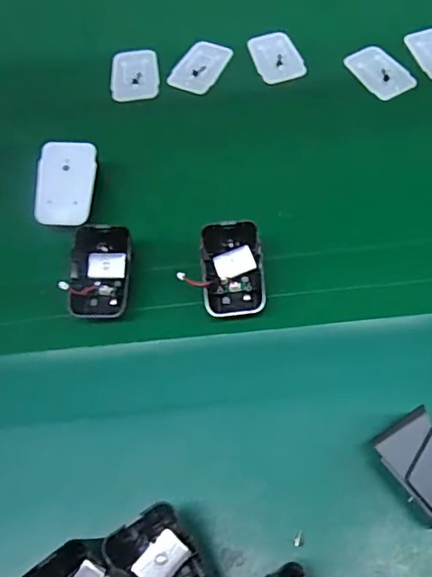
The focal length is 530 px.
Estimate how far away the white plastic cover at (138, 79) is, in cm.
53.7
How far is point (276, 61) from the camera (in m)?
0.54
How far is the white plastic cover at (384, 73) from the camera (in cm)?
52.9
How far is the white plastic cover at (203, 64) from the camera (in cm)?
53.8
